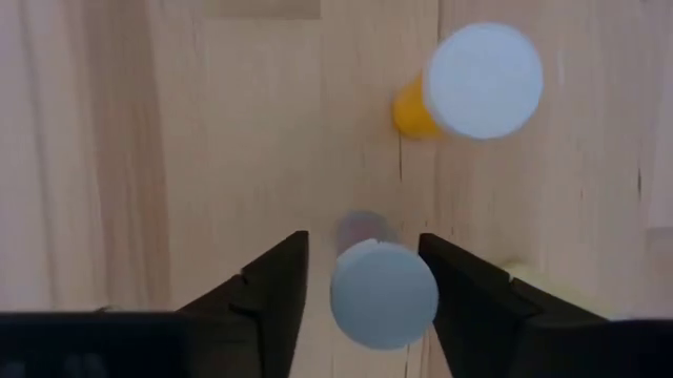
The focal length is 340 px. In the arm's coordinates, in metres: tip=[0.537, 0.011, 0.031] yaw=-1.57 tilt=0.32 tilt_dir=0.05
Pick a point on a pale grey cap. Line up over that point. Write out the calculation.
Pale grey cap: pixel (384, 294)
Where the gripper would land: (370, 251)
Offset right in the picture ≈ 0.001 m
Offset up in the picture ≈ -0.003 m
Picture right, in the arm's axes = (cos(yaw), sin(yaw)) = (cos(-1.57), sin(-1.57)) = (0.001, -1.000)
Picture up, in the arm's axes = (-sin(yaw), cos(yaw)) = (1.000, 0.001)
Move = offset right × picture right + offset up × picture up = 0.001 × (0.001, -1.000) + (-0.003) × (1.000, 0.001) = (-0.003, -0.001) m
Target = tip + move = (0.537, 0.011) + (-0.003, -0.001) = (0.534, 0.010) m
Length of the move = √((-0.003)² + (-0.001)²) = 0.003 m
Lined up before moving (within 0.02 m)? 0.003 < 0.02, so yes
